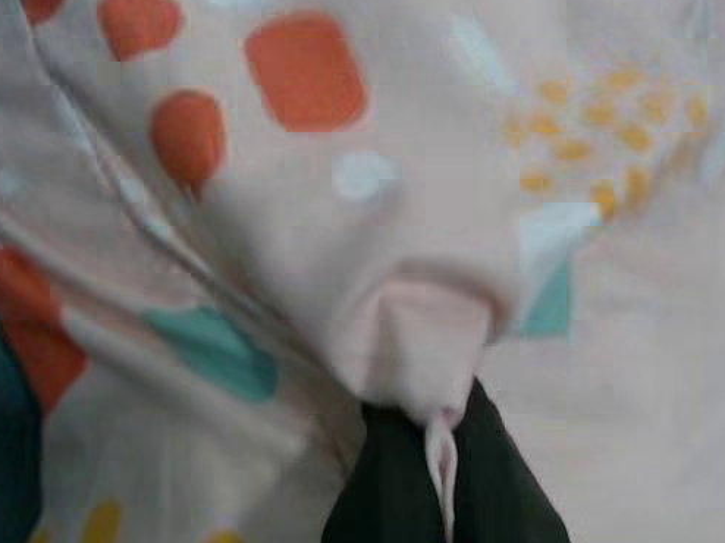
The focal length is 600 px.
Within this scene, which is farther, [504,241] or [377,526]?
[504,241]

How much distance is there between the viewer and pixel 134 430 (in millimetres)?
113

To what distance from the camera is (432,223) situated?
9.1 cm

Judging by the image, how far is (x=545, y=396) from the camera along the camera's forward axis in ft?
0.386

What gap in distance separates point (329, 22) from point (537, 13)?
50 millimetres

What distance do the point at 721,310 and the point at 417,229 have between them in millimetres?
91

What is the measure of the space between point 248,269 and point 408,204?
0.029 metres

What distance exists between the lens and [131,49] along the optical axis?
112 mm

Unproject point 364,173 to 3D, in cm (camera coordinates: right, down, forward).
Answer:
(0.0, -1.6, 10.0)

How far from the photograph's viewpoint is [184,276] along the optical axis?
0.112 meters

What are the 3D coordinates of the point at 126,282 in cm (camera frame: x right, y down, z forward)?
(-4.5, 0.2, 11.6)

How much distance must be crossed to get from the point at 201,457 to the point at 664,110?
0.124 m

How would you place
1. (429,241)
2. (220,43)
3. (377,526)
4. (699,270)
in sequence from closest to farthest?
(377,526)
(429,241)
(220,43)
(699,270)

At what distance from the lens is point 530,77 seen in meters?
0.124

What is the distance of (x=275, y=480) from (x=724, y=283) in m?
0.114

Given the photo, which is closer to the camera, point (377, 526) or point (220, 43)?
point (377, 526)

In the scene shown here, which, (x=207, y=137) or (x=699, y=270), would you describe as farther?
(x=699, y=270)

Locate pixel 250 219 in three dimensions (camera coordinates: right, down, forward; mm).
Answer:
(-19, -9, 101)

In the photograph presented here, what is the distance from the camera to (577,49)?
0.443ft

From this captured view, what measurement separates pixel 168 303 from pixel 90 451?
0.115 ft

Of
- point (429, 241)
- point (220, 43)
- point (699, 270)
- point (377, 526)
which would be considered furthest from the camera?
point (699, 270)

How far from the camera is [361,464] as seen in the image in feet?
0.245

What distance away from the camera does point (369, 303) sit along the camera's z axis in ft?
0.283
